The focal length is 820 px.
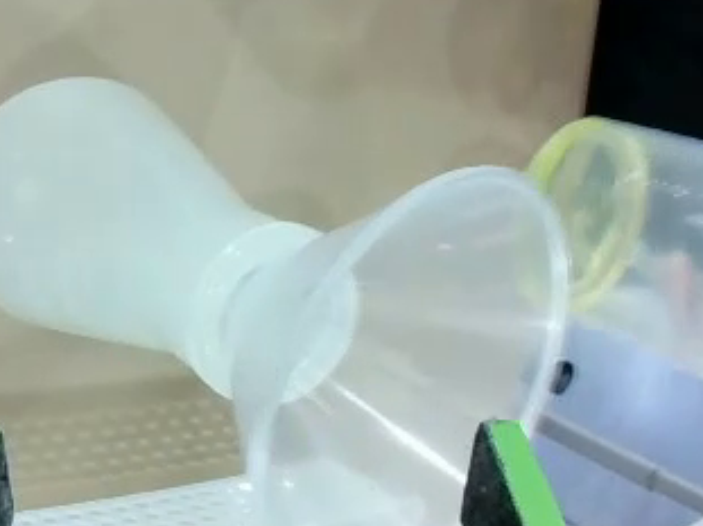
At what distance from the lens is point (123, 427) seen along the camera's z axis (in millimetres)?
374

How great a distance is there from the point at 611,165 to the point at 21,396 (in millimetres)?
282

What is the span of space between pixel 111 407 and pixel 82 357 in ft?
0.103

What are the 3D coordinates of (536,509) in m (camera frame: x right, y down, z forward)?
(0.028, 0.036, 0.116)

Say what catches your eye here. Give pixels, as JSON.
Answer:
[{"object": "funnel", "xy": [408, 335]}]

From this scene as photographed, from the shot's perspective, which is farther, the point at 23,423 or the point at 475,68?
the point at 475,68

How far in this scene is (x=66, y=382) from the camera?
349mm

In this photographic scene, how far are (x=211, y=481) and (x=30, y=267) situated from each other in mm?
169

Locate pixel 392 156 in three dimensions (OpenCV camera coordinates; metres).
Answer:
(0.022, -0.056, 0.435)

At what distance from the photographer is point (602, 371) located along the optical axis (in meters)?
2.449

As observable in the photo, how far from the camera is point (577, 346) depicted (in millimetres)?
2309

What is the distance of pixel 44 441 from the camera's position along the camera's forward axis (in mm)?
349

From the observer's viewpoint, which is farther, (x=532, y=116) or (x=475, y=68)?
(x=532, y=116)

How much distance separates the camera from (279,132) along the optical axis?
38.5 centimetres

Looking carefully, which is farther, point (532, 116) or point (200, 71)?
point (532, 116)

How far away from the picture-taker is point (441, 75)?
442mm

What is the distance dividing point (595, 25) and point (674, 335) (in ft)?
0.926

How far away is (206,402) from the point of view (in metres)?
0.400
